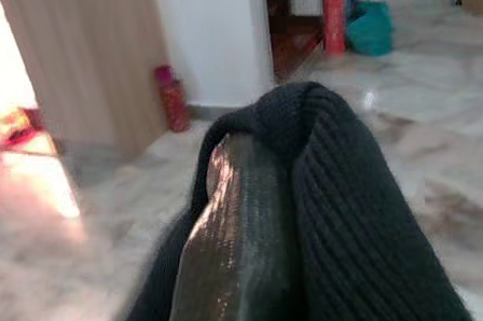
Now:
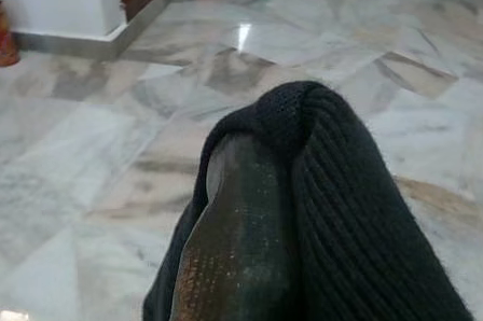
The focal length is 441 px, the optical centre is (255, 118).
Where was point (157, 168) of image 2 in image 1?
hidden
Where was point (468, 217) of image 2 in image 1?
out of view
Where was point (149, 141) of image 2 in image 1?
hidden
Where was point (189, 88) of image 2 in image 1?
hidden
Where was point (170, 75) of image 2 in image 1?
hidden
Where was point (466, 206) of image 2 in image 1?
out of view
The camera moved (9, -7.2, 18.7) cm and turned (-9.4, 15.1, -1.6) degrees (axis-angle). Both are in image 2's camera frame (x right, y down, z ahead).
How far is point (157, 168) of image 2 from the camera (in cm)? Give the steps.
Match in image 1: hidden, so can't triangulate
Estimated depth ≈ 117.5 cm
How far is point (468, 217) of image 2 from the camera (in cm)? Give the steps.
Match in image 1: out of view, so can't triangulate
Estimated depth ≈ 108.0 cm
